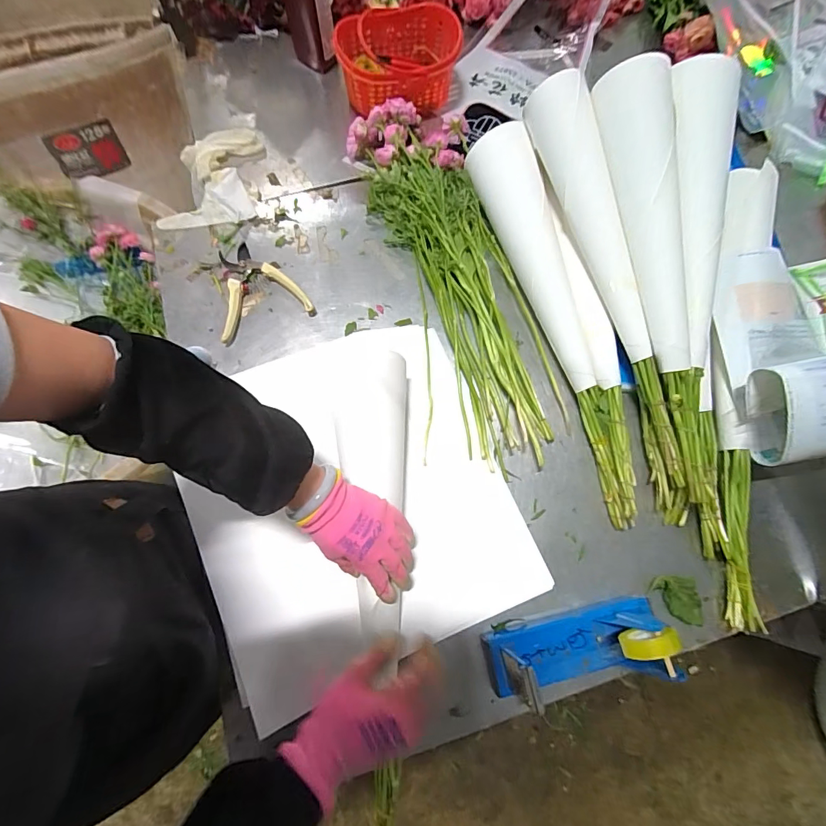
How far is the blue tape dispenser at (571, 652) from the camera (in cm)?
45.6
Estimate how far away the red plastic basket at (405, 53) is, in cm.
72.3
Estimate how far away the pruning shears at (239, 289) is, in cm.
62.0
